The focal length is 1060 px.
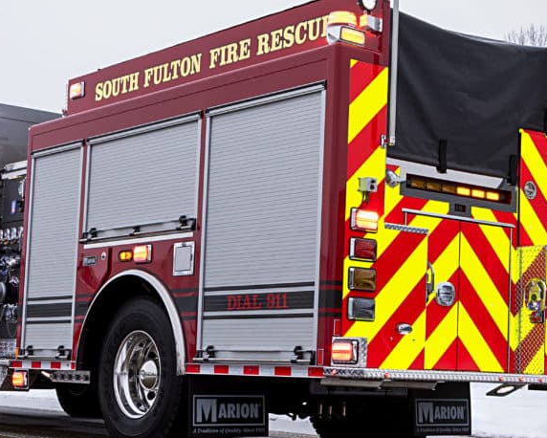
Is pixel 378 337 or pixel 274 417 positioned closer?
pixel 378 337

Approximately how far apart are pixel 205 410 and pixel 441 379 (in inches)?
68.3

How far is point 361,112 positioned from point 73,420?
6.58m

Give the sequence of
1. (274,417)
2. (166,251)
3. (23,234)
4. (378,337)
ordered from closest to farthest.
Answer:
1. (378,337)
2. (166,251)
3. (23,234)
4. (274,417)

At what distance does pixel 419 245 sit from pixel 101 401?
2965 mm

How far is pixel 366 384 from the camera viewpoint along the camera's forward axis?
22.8 ft

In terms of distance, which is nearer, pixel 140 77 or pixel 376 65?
pixel 376 65

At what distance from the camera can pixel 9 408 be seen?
1429 centimetres

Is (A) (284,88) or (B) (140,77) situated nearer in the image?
(A) (284,88)

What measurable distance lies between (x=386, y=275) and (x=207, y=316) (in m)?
1.39

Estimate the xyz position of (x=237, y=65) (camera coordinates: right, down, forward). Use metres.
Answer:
(-0.27, -1.14, 7.97)

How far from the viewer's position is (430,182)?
7524mm

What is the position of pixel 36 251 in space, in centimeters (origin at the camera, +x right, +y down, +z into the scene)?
(-214, 30, 953)

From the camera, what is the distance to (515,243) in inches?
309

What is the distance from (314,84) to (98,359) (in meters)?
3.19

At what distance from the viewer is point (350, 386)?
23.2 feet

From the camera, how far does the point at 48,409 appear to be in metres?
13.9

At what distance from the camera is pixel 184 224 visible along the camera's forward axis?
316 inches

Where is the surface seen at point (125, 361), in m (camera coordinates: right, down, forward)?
(-1.17, 1.13, 8.35)

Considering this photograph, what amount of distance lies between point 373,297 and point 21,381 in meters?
3.84

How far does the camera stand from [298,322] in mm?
6936

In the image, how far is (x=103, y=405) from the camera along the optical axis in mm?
8385

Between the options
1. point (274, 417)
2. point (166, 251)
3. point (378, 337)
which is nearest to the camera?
point (378, 337)
